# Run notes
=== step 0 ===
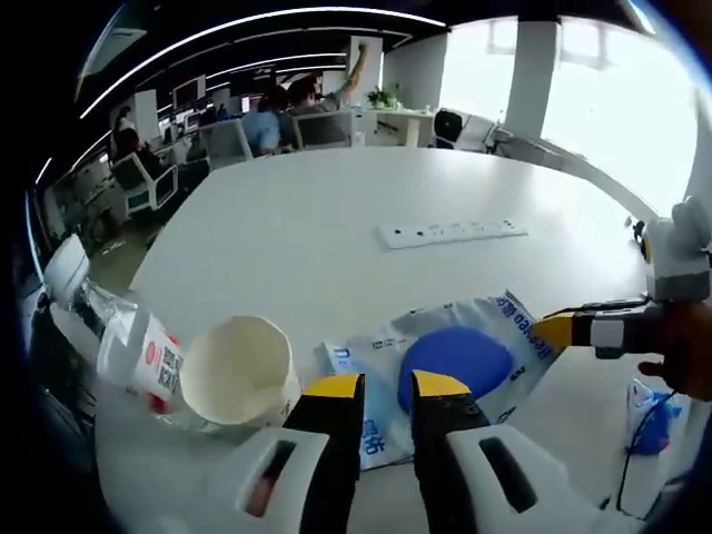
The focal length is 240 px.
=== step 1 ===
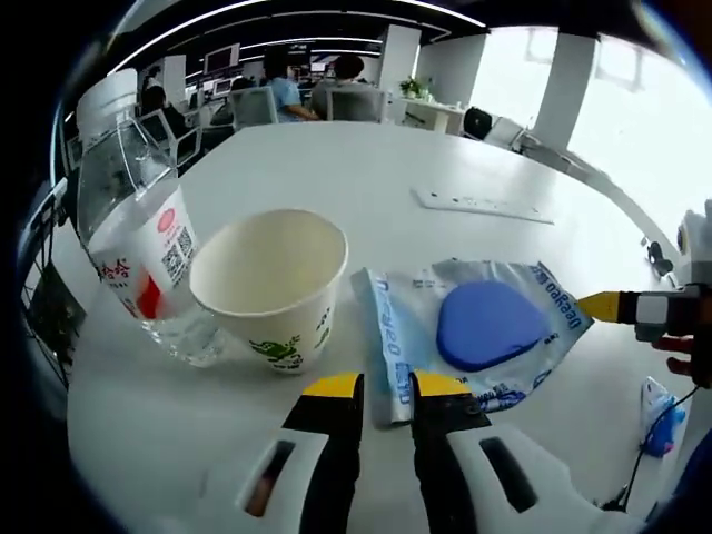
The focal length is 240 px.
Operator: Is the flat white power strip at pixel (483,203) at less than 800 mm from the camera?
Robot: Yep.
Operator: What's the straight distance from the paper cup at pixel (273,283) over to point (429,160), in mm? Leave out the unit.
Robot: 448
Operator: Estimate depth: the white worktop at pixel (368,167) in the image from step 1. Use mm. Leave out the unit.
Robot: 381
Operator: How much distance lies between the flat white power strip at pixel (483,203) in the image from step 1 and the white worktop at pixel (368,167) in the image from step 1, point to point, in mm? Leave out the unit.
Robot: 206
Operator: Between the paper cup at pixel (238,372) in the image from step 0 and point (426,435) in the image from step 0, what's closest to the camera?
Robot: point (426,435) in the image from step 0
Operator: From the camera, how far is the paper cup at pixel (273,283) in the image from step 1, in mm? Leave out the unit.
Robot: 136
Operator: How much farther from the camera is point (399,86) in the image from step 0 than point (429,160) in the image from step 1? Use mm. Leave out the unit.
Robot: 3726
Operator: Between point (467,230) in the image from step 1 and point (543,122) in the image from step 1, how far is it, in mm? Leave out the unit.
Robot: 3151
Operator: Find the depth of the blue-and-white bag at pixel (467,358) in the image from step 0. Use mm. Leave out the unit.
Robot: 188
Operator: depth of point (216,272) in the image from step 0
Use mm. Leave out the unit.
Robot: 268
